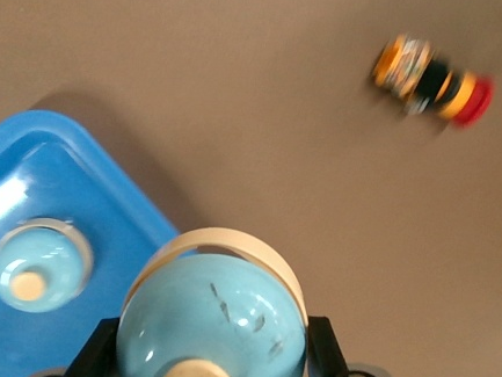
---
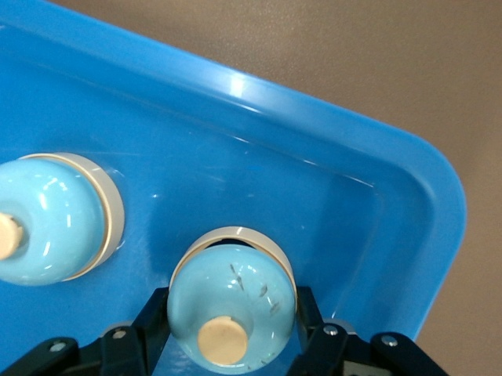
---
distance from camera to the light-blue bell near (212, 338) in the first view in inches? Depth: 4.6 inches.
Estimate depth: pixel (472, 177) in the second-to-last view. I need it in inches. It's about 14.3 inches away.
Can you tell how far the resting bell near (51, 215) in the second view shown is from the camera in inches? Around 4.8 inches.
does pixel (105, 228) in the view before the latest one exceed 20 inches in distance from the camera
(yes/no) No.
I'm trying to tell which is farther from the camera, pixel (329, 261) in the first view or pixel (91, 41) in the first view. Pixel (329, 261) in the first view is the more distant one.
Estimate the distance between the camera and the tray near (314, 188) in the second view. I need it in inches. 6.0 inches from the camera.
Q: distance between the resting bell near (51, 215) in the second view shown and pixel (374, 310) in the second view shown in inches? Estimated: 5.9 inches.
